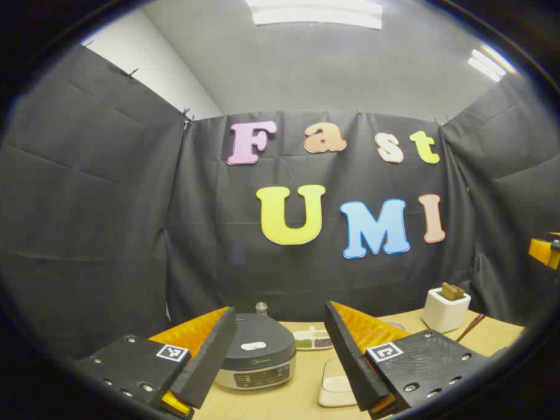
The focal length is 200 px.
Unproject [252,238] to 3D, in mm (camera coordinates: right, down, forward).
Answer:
(-136, 164, 961)

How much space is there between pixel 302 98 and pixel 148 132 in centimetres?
281.9

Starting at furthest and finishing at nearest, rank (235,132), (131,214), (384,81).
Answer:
(384,81), (235,132), (131,214)

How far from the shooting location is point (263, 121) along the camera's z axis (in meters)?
1.167

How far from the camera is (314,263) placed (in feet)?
3.007

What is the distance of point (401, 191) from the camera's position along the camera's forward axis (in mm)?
969

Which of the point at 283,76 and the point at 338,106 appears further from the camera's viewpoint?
the point at 338,106

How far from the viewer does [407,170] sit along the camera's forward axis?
1000 mm

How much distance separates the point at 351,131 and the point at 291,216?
72.8cm

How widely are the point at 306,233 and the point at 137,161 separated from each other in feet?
3.234

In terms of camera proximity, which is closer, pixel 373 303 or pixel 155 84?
pixel 373 303

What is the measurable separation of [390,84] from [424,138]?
1912mm

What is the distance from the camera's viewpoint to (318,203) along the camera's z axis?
0.970m

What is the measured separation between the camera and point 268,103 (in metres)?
3.073

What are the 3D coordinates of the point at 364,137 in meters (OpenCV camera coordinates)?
(0.528, -0.514, 1.069)

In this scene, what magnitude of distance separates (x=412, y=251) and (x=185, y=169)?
143.8 cm

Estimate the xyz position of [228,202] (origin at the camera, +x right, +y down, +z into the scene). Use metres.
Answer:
(-0.278, -0.048, 1.022)

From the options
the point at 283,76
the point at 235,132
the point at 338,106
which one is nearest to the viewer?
the point at 235,132

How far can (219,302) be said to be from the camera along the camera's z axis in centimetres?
90.6

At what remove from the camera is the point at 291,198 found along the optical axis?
1.003 m

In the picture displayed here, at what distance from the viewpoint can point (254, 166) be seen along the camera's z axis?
1.073 m

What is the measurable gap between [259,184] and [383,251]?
2.547 ft

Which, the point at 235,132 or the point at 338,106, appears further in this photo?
the point at 338,106
